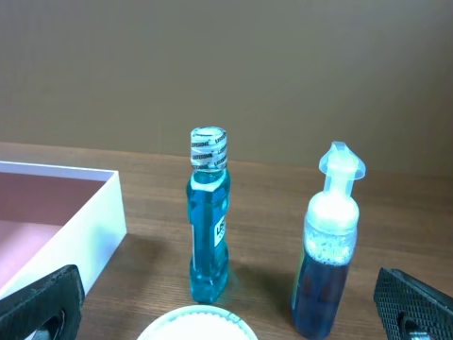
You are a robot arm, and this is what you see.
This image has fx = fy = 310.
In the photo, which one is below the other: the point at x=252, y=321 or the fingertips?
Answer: The point at x=252, y=321
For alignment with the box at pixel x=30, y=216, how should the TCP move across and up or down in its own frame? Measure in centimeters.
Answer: Left 28.0 cm / down 15.8 cm
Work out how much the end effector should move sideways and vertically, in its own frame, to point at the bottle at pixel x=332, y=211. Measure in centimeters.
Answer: Right 7.6 cm / down 6.2 cm
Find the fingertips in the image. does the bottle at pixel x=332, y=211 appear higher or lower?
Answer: Higher
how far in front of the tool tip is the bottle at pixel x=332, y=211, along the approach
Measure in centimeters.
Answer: 13.8 cm
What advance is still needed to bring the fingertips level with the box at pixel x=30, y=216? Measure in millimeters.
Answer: 272 mm
